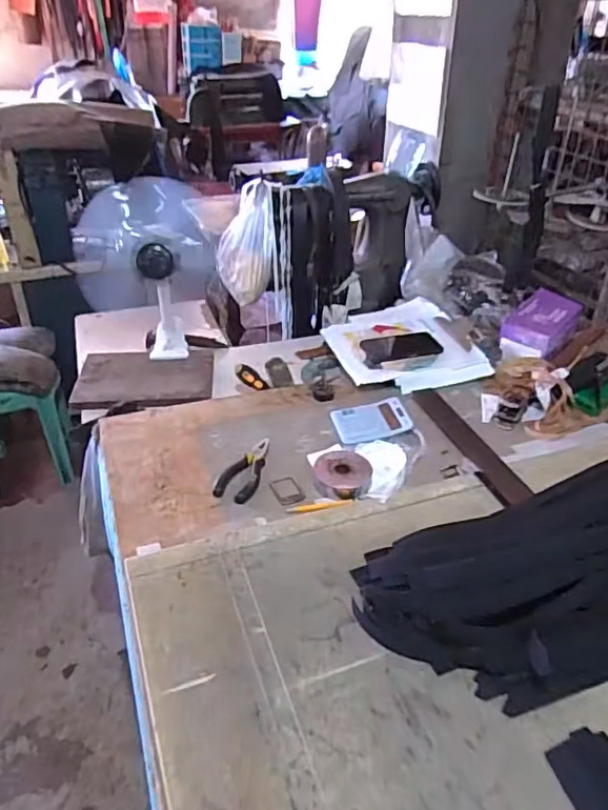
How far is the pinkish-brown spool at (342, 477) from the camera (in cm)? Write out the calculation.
Edges: (313, 473), (372, 473)
Real size parallel to the image plane ~ 9.8 cm
Size in pixels = 372 - 313 = 59 px
Focal length ~ 600 px
Depth = focal length * real size / size in pixels = 600 * 9.8 / 59 = 99.7 cm
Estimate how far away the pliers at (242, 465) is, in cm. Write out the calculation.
Edges: (213, 497), (269, 441)
Real size parallel to the image plane ~ 13.3 cm
Size in pixels = sqrt((269 - 213)**2 + (497 - 441)**2) = 79 px
Depth = focal length * real size / size in pixels = 600 * 13.3 / 79 = 101.0 cm
